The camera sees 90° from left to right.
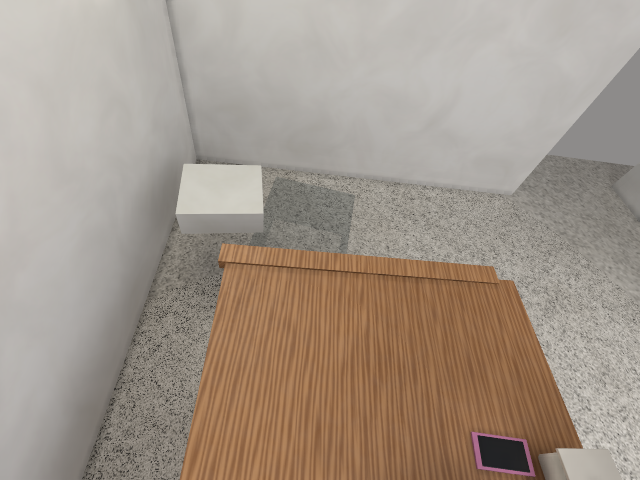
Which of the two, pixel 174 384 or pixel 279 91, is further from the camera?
pixel 279 91

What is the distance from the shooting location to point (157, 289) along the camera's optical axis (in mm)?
1843

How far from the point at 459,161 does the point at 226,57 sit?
1843 mm

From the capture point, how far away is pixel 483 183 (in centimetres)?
273.9

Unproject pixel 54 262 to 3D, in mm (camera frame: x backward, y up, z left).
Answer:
(-1039, -73, 859)

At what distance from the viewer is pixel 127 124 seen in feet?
4.67

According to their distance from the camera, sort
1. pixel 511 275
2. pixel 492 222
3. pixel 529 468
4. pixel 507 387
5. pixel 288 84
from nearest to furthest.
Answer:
pixel 529 468
pixel 507 387
pixel 288 84
pixel 511 275
pixel 492 222

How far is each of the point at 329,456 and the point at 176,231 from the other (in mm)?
1693

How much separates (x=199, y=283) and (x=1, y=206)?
113.6 centimetres

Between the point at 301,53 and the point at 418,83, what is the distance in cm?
76.1

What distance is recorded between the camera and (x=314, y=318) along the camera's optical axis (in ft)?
3.57

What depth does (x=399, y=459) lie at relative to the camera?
0.88 meters

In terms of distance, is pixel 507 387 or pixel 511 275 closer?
pixel 507 387

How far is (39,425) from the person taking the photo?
1038 millimetres

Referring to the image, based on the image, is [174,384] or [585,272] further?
[585,272]

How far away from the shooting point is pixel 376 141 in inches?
94.57

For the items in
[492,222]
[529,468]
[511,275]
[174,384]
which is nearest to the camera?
[529,468]

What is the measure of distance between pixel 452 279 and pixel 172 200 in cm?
173.2

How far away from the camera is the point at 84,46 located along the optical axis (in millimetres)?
1091

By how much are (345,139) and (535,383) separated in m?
1.88

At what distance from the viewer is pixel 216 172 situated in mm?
1675

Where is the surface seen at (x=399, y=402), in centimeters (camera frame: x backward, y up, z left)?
(-96.7, -48.9, -23.9)

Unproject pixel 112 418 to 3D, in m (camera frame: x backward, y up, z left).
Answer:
(-1.448, -0.804, 0.935)
